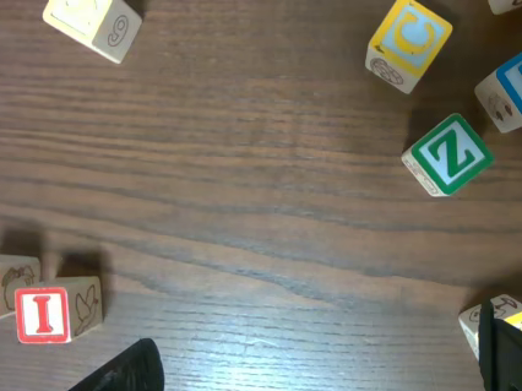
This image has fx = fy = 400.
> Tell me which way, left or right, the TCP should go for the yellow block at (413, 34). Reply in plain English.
Right, no doubt.
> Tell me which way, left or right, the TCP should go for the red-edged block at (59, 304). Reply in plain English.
Left, no doubt.
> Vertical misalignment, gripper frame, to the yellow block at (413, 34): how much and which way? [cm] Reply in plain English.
Looks like 7.3 cm up.
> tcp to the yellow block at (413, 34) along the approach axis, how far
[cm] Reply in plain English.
Looks like 13.5 cm.
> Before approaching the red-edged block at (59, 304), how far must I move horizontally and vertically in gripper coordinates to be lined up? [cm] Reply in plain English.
It's 13.2 cm left and 5.6 cm down.
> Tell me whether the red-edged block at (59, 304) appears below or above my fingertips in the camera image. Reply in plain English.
In the camera image, the red-edged block at (59, 304) is above the fingertips.
